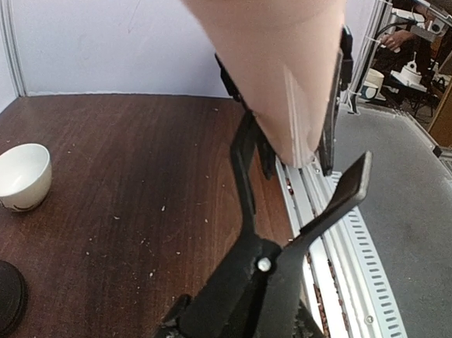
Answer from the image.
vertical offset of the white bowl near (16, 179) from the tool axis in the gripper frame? 57 mm down
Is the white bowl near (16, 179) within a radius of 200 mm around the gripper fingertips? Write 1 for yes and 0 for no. 0
